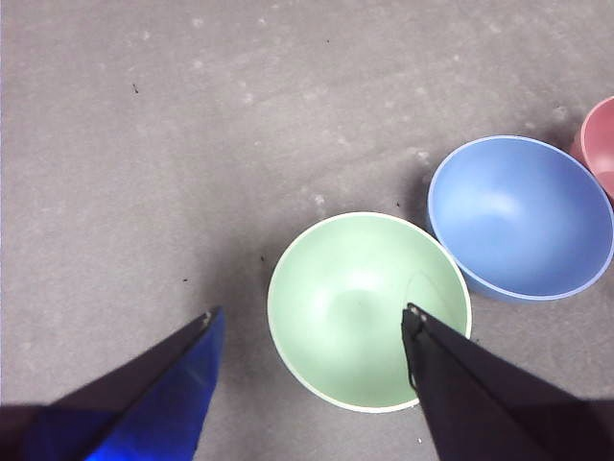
Query: How far off are the gripper fingertips from the blue bowl at 523,216? Answer in a sentence.
Result: Right now, the blue bowl at 523,216 is 36.0 cm from the gripper tips.
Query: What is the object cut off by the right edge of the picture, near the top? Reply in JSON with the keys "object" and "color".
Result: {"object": "rounded item, possibly a bowl or cup", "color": "pinkish red"}
Query: What's the distance to the green bowl at 369,308 from the camera position? Answer in a sentence.
Result: The camera is separated from the green bowl at 369,308 by 39.2 cm.
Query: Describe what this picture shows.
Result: A dark two-fingered gripper is held over a pale green bowl on a grey-brown surface, with a blue bowl and part of a pinkish-red item to the right.
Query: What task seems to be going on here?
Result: The gripper seems to be reaching for one of the bowls, perhaps to pick it up.
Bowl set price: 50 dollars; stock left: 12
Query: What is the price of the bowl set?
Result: The bowl set costs 50 dollars.
